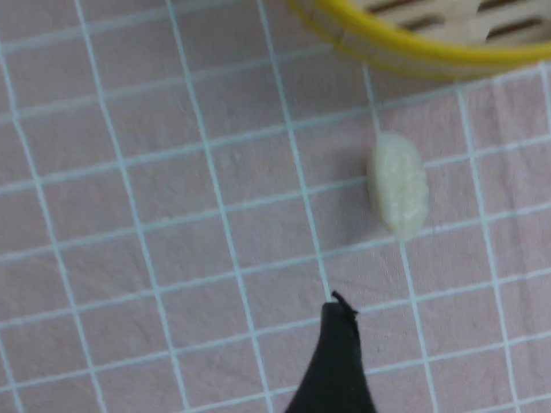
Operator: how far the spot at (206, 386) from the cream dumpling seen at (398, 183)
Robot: 163 mm.
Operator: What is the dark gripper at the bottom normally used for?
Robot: It is used for grasping and moving objects.
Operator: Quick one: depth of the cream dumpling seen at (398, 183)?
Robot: 289 mm.
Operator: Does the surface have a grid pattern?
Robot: Yes, it does.
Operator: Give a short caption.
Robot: A small pale oval item lies on a pink and white grid-patterned surface near a yellow-rimmed container.
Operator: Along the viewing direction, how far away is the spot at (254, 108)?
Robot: 292 mm.
